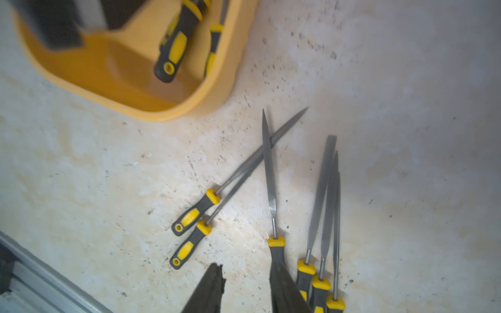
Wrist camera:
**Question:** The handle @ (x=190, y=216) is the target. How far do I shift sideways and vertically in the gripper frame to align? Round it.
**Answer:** 6 centimetres to the left and 4 centimetres down

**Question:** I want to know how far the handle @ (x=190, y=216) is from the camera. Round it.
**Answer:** about 18 centimetres

